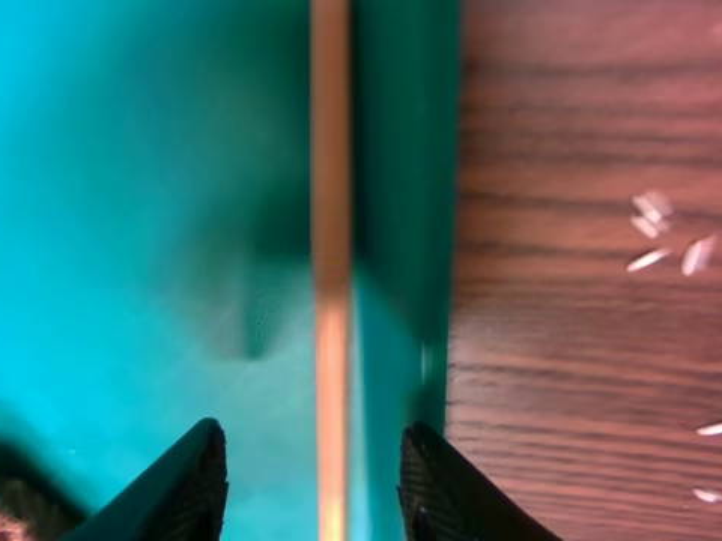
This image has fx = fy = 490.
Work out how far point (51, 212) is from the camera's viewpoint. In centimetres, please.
Roughly 9.7 centimetres.
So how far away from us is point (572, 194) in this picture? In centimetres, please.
Roughly 9.2 centimetres.
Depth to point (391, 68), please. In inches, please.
Roughly 3.3 inches.
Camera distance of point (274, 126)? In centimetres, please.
Roughly 8.8 centimetres.
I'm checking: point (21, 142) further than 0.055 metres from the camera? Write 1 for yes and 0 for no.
1
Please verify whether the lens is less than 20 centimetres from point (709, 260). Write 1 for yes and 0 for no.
1
